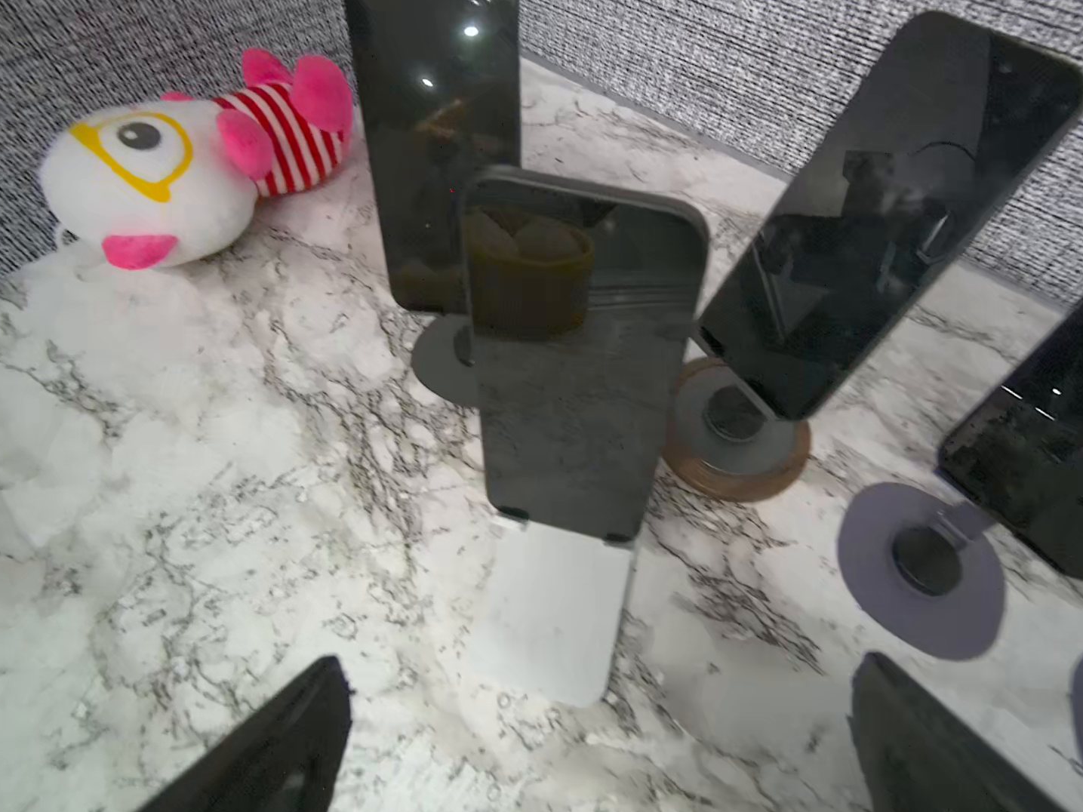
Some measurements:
**If the camera rolled a full turn around its lens axis, which side of the image would the phone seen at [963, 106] be on, right or left?**
right

**Which side of the frame should the arm head for if it wants to touch the phone: left or right?**
right

